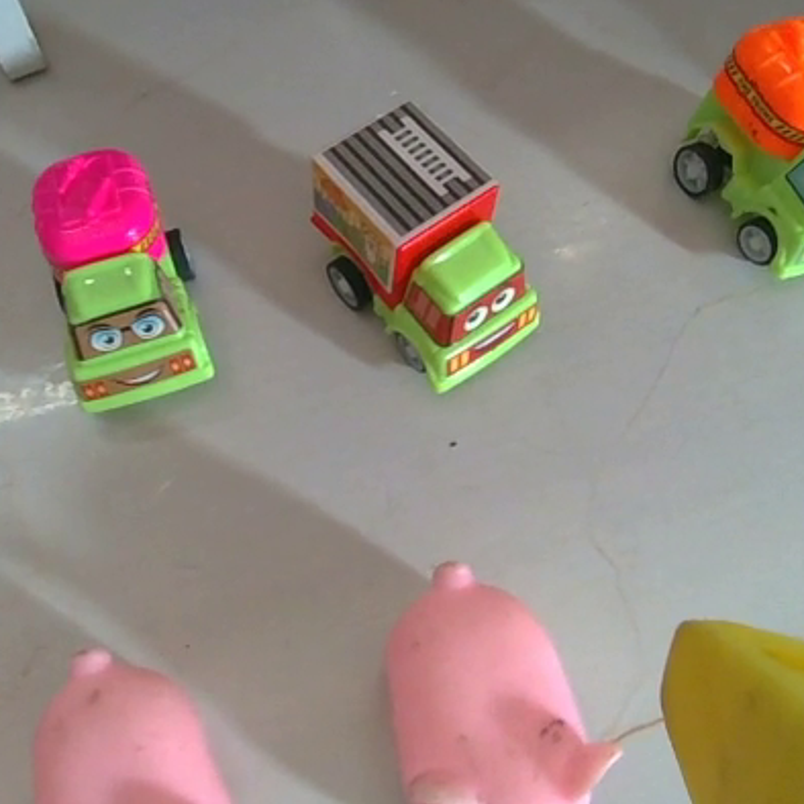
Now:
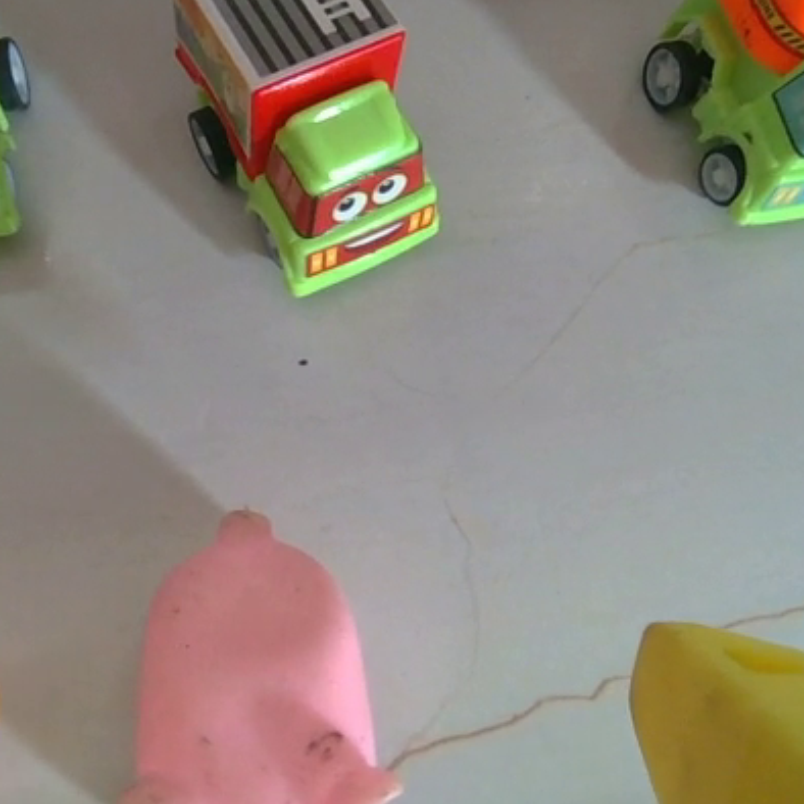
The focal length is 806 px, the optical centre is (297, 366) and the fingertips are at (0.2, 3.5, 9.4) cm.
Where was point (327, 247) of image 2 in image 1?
[461, 351]
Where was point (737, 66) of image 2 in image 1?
[751, 157]
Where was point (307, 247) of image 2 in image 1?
[447, 354]
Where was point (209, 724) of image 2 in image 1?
[462, 725]
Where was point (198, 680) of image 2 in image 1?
[447, 694]
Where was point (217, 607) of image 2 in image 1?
[447, 636]
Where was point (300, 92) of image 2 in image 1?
[429, 241]
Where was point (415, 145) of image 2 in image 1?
[518, 265]
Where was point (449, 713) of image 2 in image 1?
[632, 706]
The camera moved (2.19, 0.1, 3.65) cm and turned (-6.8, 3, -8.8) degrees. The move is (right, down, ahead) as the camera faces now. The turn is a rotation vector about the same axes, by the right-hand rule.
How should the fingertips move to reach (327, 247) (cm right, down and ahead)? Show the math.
Match in image 1: (461, 351)
Lens distortion: small
Without the rotation = (461, 351) rotated by (6.8, -3, 8.8) degrees = (426, 278)
Shift in x = 426 - 327 = 99 px
Pixels from centre = 426 - 297 = 129 px
Depth = (focal length × move right - pixels from centre × move ahead) / shift = (806 × 2.19 - 129 × 3.65) / 99 = (1765.14 - 470.85) / 99 = 1294.29 / 99 = 13.1 cm
Right of the camera = (x - centre x) × depth / focal length = (327 - 297) × 13.1 / 806 = 0.5 cm
Down from the camera = (y - centre y) × depth / focal length = (247 - 366) × 13.1 / 806 = -1.9 cm
Offset = (right, down, depth) - fingertips = (0.5, -1.9, 13.1) - (0.2, 3.5, 9.4) = (0.3, -5.4, 3.7) cm
Between the fingers? no
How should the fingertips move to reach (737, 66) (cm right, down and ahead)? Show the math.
Match in image 1: (751, 157)
Lens distortion: small
Without the rotation = (751, 157) rotated by (6.8, -3, 8.8) degrees = (745, 130)
Shift in y = 130 - 66 = 64 px
Pixels from centre = 130 - 366 = -236 px
Depth = (focal length × move down - pixels from centre × move ahead) / shift = (806 × 0.1 - (-236) × 3.65) / 64 = (80.6 - (-861.4)) / 64 = 942 / 64 = 14.7 cm
Right of the camera = (x - centre x) × depth / focal length = (737 - 297) × 14.7 / 806 = 8.0 cm
Down from the camera = (y - centre y) × depth / focal length = (66 - 366) × 14.7 / 806 = -5.5 cm
Offset = (right, down, depth) - fingertips = (8.0, -5.5, 14.7) - (0.2, 3.5, 9.4) = (7.8, -9.0, 5.3) cm
Between the fingers? no
